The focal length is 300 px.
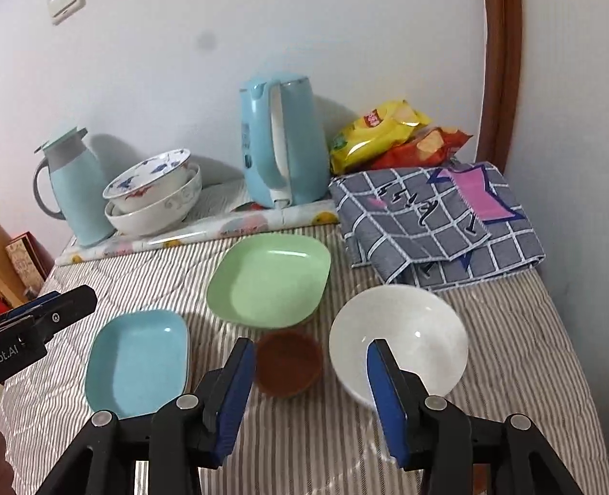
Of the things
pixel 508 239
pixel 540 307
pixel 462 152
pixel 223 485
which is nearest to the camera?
pixel 223 485

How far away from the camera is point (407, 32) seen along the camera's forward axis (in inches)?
16.14

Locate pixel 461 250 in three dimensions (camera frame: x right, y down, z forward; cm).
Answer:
(19.5, 0.1, 33.3)

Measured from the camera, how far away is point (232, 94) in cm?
48.7

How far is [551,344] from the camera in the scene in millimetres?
247

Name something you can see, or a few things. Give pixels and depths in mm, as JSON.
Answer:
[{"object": "green square plate", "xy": [269, 279], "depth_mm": 380}, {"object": "white bowl", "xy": [401, 327], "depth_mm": 270}, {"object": "small brown dish", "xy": [289, 368], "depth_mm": 272}, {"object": "blue square plate", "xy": [137, 367], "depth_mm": 294}]

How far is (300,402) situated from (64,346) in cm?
39.0

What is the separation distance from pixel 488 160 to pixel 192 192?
23.78 inches

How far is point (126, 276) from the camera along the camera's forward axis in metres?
0.428

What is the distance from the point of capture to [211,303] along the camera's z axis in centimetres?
33.5

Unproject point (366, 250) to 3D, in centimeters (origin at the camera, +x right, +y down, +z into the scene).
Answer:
(7.1, 0.3, 33.5)

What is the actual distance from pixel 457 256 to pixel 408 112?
0.828ft

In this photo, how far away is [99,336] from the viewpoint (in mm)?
298

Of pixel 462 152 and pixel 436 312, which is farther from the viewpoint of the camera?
pixel 462 152

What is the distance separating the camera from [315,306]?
0.319m

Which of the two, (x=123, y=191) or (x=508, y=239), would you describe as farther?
(x=123, y=191)

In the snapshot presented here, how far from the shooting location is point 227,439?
71 millimetres

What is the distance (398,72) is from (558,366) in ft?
1.746
